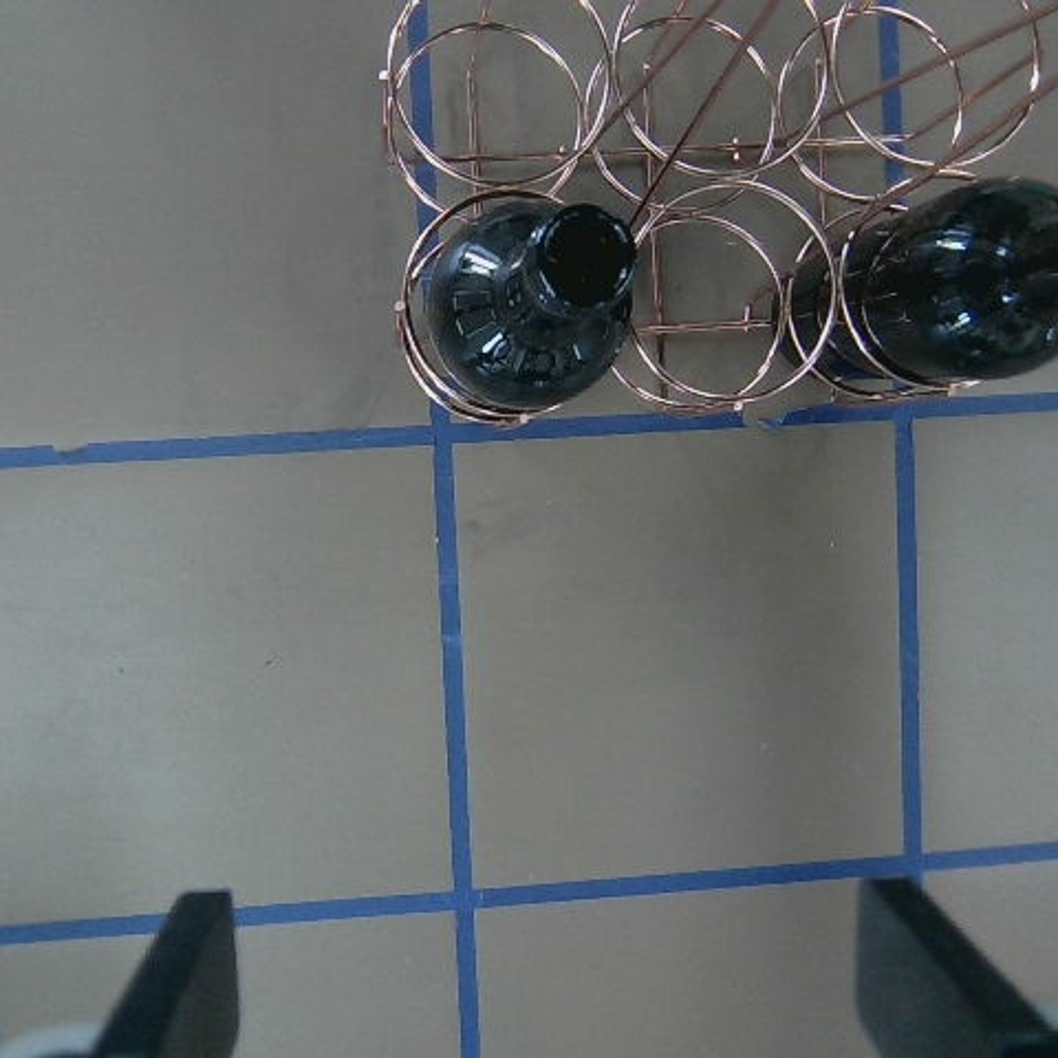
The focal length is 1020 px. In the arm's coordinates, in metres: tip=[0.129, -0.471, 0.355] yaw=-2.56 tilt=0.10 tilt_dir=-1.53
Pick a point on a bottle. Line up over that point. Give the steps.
Bottle: at (534, 276)
Where the gripper would land: (454, 638)
Offset right in the picture ≈ 0.013 m
Offset up in the picture ≈ 0.122 m
Picture right, in the arm's axes = (cos(yaw), sin(yaw)) = (cos(-2.56), sin(-2.56)) = (-0.836, -0.549)
Picture up, in the arm's axes = (-sin(yaw), cos(yaw)) = (0.549, -0.836)
Move = offset right * picture right + offset up * picture up = 0.013 * (-0.836, -0.549) + 0.122 * (0.549, -0.836) = (0.056, -0.109) m
Target = tip + move = (0.129, -0.471) + (0.056, -0.109) = (0.185, -0.580) m
Distance to move = sqrt(0.056^2 + (-0.109)^2) = 0.123 m
Lined up before moving (within 0.02 m)? 0.123 >= 0.02, so no
